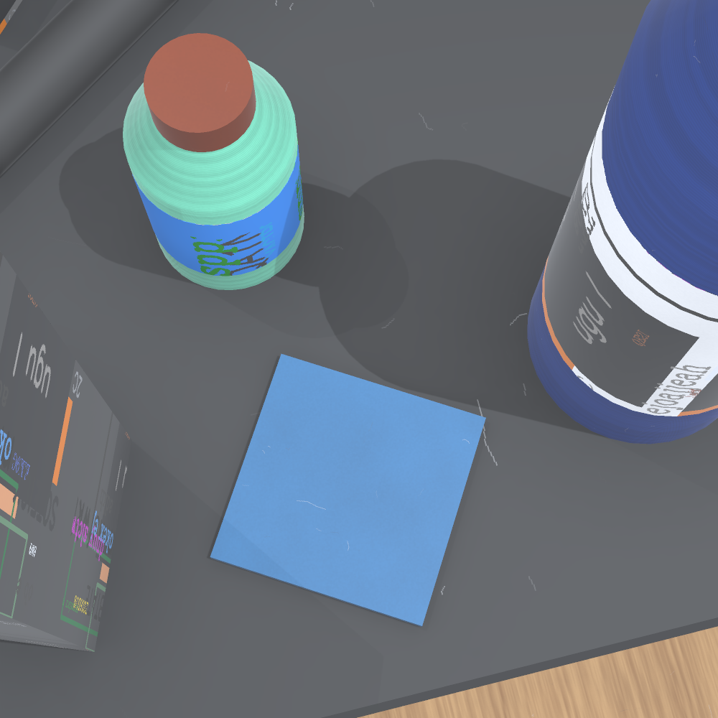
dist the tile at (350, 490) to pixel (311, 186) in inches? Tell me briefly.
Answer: I'd say 4.3 in.
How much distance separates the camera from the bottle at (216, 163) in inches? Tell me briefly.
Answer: 15.9 in.
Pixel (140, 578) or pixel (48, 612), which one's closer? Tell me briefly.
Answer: pixel (48, 612)
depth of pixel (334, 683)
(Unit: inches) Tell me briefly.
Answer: I'd estimate 17.8 in.
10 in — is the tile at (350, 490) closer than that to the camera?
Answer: No
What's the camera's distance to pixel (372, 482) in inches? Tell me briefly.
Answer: Estimated at 18.3 in.
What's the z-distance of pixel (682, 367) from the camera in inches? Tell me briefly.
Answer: About 15.1 in.
